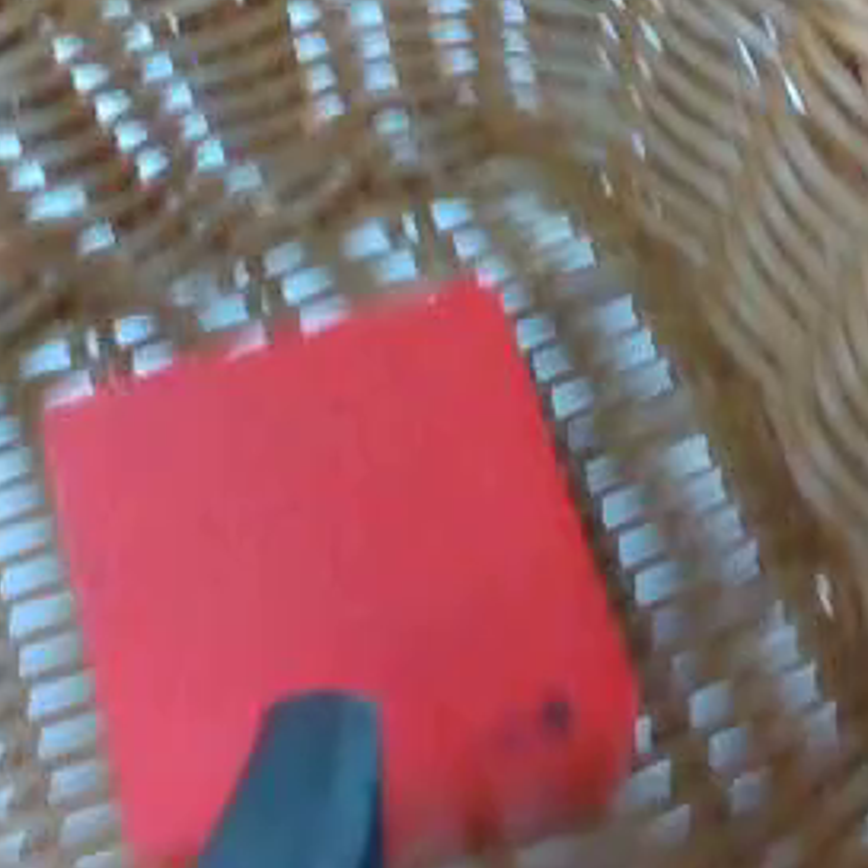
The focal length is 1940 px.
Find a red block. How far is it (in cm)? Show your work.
Position in the image: (311, 512)
Endpoints: (89, 655), (583, 535)
Span in pixels = √((583 - 89)² + (655 - 535)²) = 508 px
Actual span ≈ 4.9 cm
Distance = focal length × actual span / span in pixels = 1940 × 4.9 / 508 = 18.7 cm
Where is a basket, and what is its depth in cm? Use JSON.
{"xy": [553, 4], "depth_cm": 25.2}
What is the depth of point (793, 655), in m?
0.235
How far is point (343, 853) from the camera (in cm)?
9.2
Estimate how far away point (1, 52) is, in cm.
23.2
